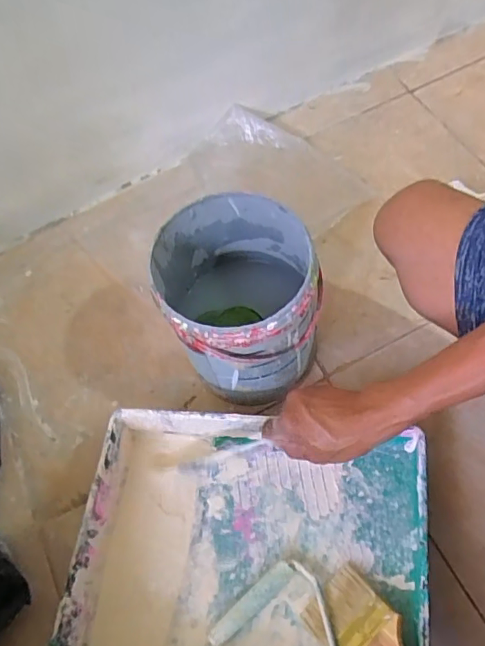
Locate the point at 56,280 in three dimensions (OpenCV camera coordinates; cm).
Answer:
(-26.1, -5.4, 75.8)

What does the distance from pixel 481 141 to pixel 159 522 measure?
736mm

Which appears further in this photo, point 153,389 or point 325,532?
point 153,389

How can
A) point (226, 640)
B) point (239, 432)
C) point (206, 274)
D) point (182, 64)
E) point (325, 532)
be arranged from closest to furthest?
point (226, 640)
point (325, 532)
point (239, 432)
point (206, 274)
point (182, 64)

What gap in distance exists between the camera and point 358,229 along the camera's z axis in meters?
0.736

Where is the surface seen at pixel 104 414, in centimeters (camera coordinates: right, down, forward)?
(-17.2, 12.1, 64.3)

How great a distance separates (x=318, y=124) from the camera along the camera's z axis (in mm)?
854

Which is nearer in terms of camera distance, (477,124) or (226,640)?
(226,640)

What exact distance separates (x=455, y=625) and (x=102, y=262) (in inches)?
25.31

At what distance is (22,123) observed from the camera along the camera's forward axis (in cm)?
69.0

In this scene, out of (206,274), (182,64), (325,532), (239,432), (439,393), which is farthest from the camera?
(182,64)

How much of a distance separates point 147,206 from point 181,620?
1.882 ft

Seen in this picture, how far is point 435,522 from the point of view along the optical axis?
53.3 centimetres

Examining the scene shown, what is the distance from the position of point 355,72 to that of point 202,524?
0.791 metres

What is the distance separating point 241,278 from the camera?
64.9 cm

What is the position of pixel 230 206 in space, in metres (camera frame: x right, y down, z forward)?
(-0.011, -0.121, 0.571)

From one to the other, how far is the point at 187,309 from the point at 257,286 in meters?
0.094

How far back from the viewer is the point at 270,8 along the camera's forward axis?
2.455 ft

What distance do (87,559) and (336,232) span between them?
20.96 inches

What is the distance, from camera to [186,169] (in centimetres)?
81.4

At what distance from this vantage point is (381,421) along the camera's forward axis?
1.295 feet

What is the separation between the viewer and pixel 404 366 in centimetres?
62.8

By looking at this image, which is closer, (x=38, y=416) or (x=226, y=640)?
(x=226, y=640)
